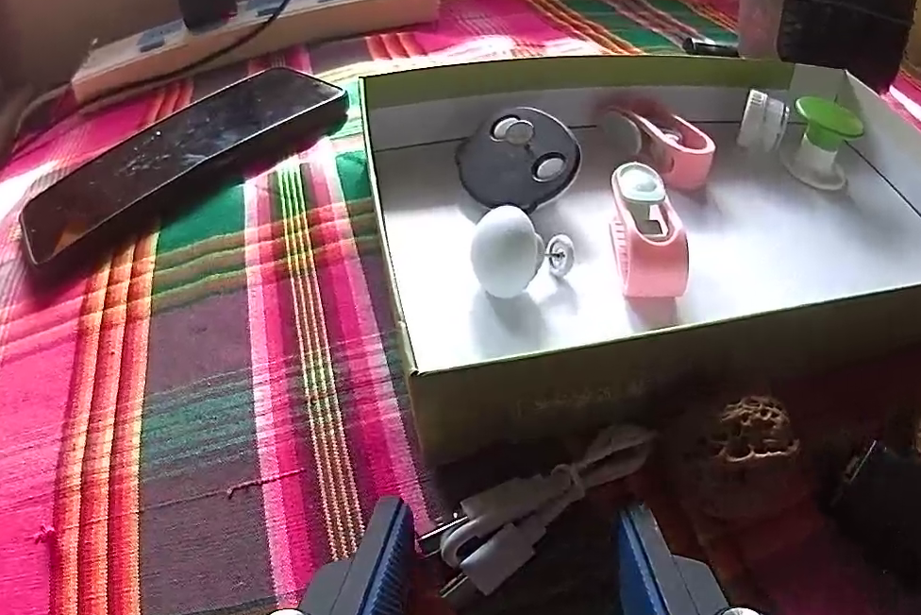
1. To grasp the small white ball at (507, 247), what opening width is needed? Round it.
0.02 m.
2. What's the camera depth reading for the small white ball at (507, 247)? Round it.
0.15 m.
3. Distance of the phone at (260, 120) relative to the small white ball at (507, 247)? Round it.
0.15 m.
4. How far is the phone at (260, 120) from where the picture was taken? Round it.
0.23 m.
